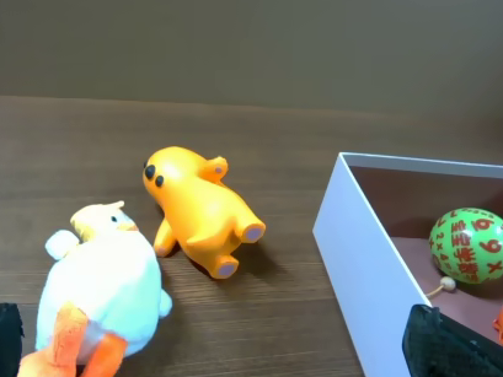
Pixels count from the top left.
- The green ball located at (472, 236) — how far ahead of the fingertips along the approach axis? Answer in centimetres. Tell me briefly.
- Approx. 20.2 centimeters.
- find the forward offset of the orange toy located at (209, 222) from the fingertips along the approach axis
Answer in centimetres. Tell me briefly.
- 19.1 centimeters along the approach axis.
- Should the jaws be shifted right to match up with the green ball located at (472, 236)? (Y/N)
- Y.
- What's the left-right separation from the fingertips to the orange toy located at (209, 222)? Answer in centimetres. Tell me briefly.
- That's 0.4 centimeters to the left.
